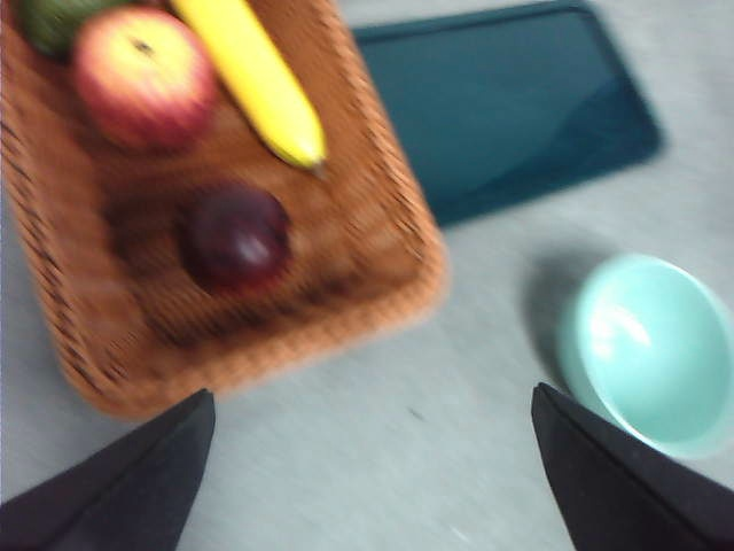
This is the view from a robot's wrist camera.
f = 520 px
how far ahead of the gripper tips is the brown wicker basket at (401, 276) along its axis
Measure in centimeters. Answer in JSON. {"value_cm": 17.4}
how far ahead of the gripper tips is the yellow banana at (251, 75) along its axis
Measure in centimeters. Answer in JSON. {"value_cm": 21.8}
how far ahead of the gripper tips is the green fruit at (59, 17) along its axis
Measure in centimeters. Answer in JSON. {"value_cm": 20.0}
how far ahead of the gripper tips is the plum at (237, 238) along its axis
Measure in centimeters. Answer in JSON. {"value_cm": 14.1}
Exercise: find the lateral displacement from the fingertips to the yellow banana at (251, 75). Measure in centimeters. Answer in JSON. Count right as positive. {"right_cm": -7.3}
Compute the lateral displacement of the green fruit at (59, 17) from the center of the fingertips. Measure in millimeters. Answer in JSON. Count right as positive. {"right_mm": -168}
